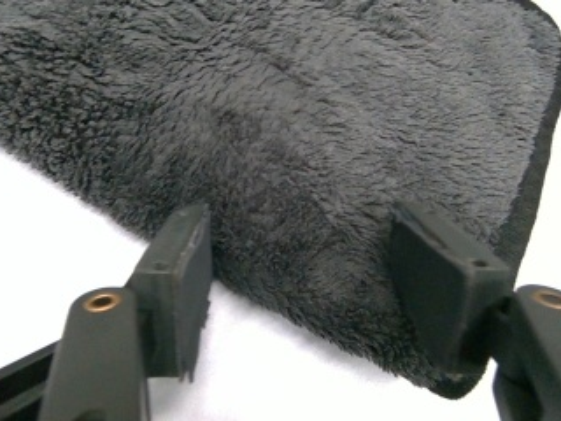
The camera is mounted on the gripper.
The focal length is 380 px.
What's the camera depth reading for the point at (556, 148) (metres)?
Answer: 0.151 m
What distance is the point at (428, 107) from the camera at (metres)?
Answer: 0.105 m
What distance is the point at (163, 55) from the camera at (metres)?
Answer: 0.098 m
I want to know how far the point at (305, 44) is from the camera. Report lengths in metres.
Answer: 0.105 m
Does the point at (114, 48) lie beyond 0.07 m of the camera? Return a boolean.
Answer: true
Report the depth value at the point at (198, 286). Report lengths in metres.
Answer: 0.076 m
